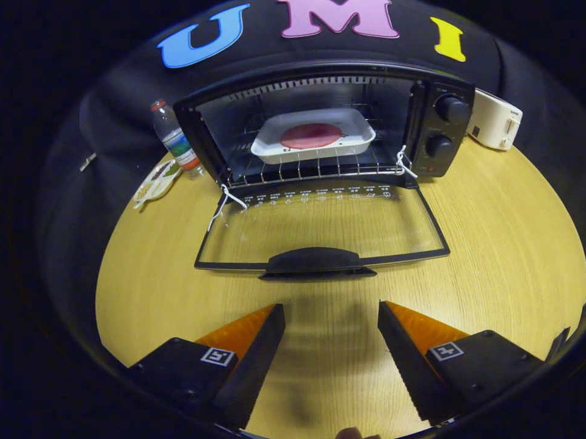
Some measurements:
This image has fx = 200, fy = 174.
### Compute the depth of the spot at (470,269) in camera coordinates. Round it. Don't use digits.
fifteen centimetres

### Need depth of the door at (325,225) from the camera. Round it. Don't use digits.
twenty-four centimetres

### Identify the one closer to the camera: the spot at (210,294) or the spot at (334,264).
the spot at (334,264)

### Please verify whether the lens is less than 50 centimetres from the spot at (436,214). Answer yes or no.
yes

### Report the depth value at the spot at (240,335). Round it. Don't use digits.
ten centimetres

